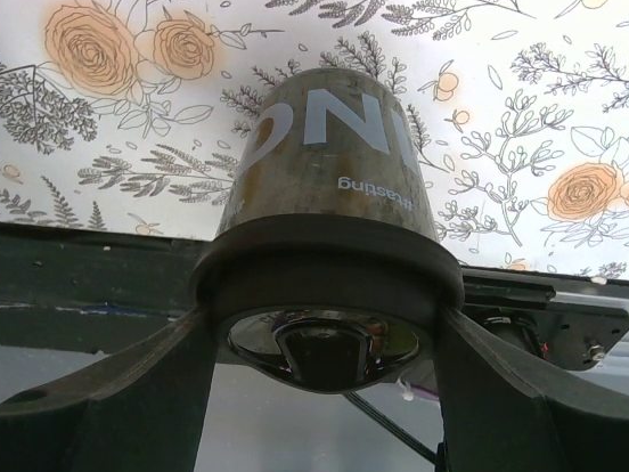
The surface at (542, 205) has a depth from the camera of 25 cm.
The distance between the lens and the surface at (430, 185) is 25 cm.
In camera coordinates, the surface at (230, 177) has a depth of 25 cm.
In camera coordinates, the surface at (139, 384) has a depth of 9 cm.
